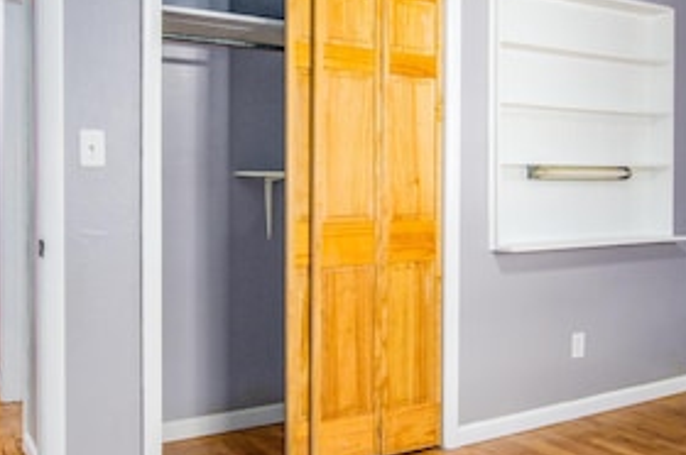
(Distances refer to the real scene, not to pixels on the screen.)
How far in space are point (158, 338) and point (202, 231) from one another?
106 centimetres

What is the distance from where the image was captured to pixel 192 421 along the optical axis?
3963mm

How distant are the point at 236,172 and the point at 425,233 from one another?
1.07m

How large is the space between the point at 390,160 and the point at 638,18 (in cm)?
204

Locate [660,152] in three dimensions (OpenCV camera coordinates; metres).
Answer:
(1.91, -0.45, 4.49)

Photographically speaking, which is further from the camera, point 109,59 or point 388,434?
point 388,434

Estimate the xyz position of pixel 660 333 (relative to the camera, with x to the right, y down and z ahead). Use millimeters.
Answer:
(1876, 627, 4434)

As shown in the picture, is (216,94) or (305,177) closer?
(305,177)

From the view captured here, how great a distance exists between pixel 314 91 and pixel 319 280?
0.80 metres

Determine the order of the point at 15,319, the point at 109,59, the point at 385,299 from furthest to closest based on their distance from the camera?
the point at 15,319 > the point at 385,299 > the point at 109,59

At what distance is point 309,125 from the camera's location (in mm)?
3335

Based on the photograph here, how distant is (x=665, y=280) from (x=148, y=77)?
10.3ft

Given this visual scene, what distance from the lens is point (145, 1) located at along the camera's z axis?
2.94 m

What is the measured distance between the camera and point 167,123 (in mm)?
3919

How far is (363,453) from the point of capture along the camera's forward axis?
3.49 meters

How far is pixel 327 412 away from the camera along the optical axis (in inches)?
135

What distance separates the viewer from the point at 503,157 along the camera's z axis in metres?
3.93

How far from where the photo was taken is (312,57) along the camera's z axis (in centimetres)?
332

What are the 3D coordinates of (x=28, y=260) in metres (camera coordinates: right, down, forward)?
(-1.41, 0.15, 3.71)

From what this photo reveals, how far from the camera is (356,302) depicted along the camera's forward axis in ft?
11.4

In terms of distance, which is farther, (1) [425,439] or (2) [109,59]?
(1) [425,439]

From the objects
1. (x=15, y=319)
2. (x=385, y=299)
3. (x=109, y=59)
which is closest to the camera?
(x=109, y=59)

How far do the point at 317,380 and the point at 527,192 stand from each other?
1.58 meters
